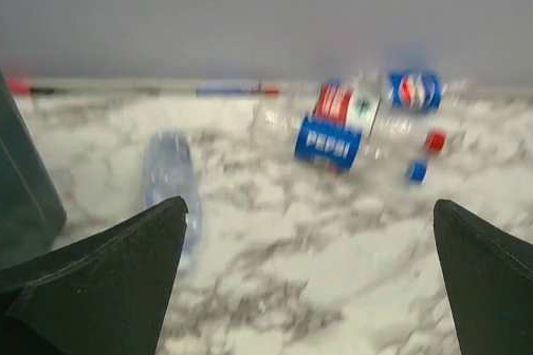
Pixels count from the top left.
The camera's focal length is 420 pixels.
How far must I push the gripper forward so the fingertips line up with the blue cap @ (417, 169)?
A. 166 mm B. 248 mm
B. 248 mm

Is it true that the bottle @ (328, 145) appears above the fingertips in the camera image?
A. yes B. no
A. yes

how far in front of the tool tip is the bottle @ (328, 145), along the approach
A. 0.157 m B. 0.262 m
B. 0.262 m

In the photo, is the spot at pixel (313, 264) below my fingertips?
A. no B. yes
B. yes

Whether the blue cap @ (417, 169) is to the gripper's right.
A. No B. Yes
B. Yes

